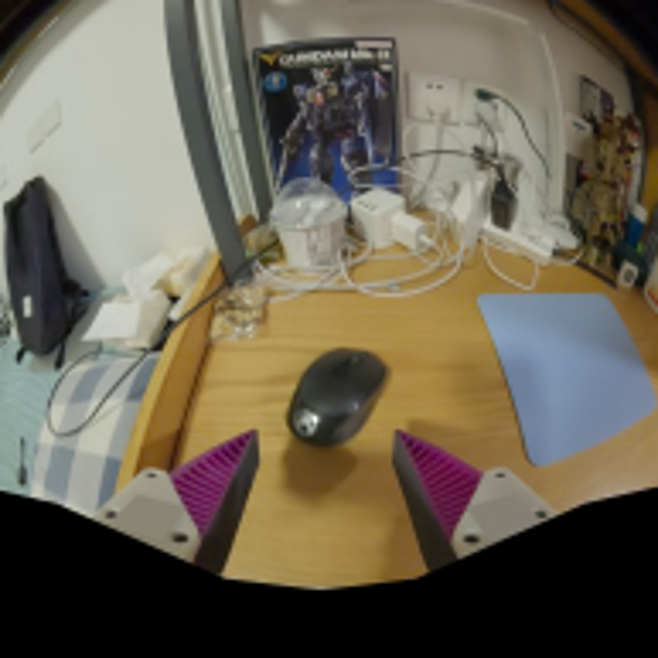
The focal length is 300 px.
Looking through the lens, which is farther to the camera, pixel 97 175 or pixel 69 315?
pixel 69 315

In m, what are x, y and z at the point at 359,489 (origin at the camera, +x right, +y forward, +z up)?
(0.024, 0.204, -0.123)

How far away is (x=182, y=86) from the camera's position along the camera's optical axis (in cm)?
18.4

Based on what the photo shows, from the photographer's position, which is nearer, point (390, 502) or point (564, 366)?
point (390, 502)

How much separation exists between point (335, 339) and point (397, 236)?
0.187 meters

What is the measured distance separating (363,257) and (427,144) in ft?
0.825

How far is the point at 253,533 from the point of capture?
183 millimetres

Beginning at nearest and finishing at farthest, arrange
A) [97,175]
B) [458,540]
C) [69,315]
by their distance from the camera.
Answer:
[458,540] < [97,175] < [69,315]

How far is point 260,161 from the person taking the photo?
0.415 meters

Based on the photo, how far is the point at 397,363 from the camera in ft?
0.917

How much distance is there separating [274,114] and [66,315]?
0.696m

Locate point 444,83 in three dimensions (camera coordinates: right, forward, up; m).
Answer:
(0.190, 0.322, 0.390)

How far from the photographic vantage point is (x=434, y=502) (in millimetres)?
90

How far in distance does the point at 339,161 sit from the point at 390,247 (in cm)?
14.6

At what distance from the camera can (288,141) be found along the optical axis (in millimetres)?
362

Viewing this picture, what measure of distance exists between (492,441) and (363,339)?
16.3 cm

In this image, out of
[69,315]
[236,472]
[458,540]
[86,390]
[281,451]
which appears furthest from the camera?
[69,315]

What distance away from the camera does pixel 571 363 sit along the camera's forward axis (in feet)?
0.804

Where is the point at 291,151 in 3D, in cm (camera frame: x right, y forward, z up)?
(-5.3, 37.4, 25.5)

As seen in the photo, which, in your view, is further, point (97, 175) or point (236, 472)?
point (97, 175)

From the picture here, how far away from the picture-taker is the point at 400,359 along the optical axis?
282 mm

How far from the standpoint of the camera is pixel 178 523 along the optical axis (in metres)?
0.070

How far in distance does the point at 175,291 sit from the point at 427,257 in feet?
1.493
